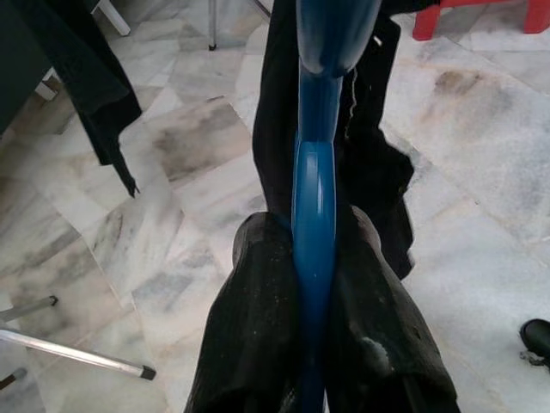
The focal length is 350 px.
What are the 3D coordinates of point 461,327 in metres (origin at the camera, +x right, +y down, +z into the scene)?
(0.366, 0.243, 0.683)

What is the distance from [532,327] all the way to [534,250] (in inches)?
6.26

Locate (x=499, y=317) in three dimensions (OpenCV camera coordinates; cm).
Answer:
(43.3, 22.0, 67.0)

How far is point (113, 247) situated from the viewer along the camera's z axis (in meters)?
1.030

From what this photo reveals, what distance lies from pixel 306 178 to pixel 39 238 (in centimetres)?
134.4

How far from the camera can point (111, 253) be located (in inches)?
40.31

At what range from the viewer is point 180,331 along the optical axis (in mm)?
851

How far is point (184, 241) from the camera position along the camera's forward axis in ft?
3.147

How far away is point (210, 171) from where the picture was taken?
1034 millimetres

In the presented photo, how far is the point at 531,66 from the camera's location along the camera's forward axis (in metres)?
0.894

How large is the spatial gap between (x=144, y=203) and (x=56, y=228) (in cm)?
34.5

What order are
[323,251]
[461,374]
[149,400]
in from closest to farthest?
1. [323,251]
2. [461,374]
3. [149,400]

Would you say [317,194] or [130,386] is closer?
[317,194]

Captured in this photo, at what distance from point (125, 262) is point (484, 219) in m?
0.933

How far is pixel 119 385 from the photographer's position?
2.749ft

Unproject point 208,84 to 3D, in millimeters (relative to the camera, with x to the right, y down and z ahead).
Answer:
(-239, -418, 1209)

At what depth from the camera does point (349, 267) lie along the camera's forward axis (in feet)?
0.224

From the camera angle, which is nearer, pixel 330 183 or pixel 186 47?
pixel 330 183

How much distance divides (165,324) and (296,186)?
90.0 cm

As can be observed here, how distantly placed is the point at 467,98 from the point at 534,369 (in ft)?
2.108

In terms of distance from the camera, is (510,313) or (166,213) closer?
(510,313)

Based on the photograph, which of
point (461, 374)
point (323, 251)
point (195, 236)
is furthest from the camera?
point (195, 236)

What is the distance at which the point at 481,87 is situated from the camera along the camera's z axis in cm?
90.8
